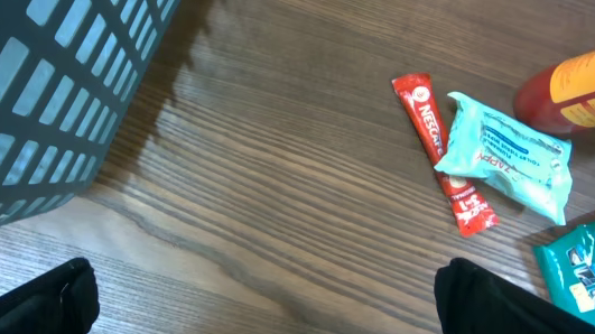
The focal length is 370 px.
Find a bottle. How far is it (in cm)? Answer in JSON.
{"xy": [574, 98], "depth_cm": 28.4}
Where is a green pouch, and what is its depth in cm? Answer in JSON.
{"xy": [583, 260], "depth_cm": 31.3}
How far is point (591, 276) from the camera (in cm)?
31.0
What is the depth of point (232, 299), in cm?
30.6
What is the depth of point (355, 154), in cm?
33.0
